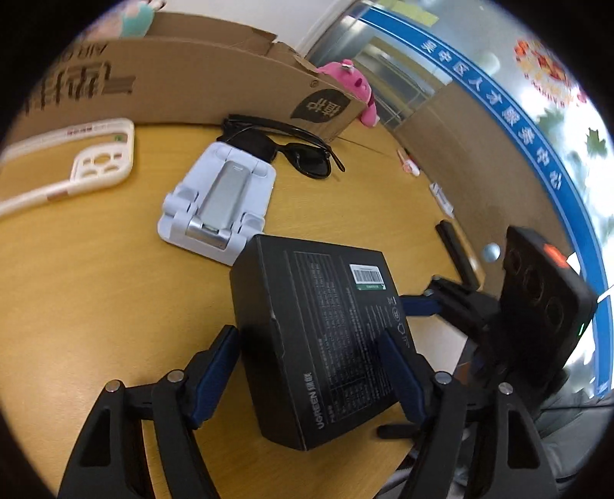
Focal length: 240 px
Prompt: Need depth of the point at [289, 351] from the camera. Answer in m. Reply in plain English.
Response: The point at [289, 351] sits about 0.087 metres away.

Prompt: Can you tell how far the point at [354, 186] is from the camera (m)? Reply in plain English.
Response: About 0.282 metres from the camera.

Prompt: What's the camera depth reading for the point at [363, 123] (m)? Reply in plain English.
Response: The point at [363, 123] sits about 0.520 metres away.

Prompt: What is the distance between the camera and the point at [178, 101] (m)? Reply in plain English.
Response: It's 0.135 metres away.

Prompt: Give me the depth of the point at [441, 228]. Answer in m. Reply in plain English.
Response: 0.409 metres, roughly.

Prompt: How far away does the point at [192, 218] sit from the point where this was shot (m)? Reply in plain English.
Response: Its depth is about 0.109 metres.

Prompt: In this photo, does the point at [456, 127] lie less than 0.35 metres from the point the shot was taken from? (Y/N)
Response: N

